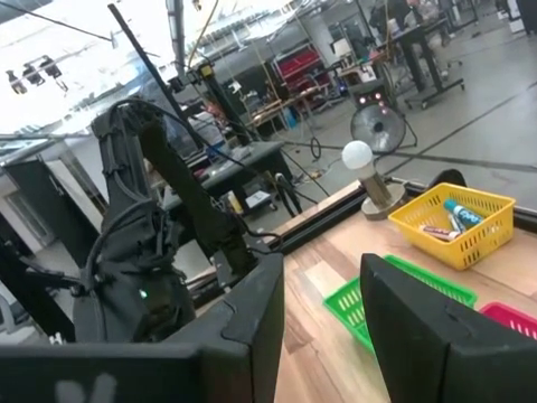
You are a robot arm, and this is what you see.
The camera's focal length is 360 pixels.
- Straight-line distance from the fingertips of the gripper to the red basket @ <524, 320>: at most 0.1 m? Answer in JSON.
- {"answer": false}
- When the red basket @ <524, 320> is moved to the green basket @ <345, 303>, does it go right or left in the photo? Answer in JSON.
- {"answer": "left"}
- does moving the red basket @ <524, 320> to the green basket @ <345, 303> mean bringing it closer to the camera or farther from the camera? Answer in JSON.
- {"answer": "farther"}
